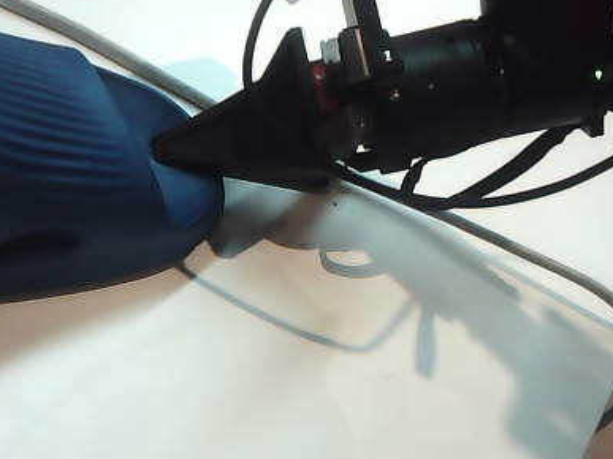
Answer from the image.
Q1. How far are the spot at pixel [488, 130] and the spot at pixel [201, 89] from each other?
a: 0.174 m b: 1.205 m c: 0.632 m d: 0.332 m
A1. a

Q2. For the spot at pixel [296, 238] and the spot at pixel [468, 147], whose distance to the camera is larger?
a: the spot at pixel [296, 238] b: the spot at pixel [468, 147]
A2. a

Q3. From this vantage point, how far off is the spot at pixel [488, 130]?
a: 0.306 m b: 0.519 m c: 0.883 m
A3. a

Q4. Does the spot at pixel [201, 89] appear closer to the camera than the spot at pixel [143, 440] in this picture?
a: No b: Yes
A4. a

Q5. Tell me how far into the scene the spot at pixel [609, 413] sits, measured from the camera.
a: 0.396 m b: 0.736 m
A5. a

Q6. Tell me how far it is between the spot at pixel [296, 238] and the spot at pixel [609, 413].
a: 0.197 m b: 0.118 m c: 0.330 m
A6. a

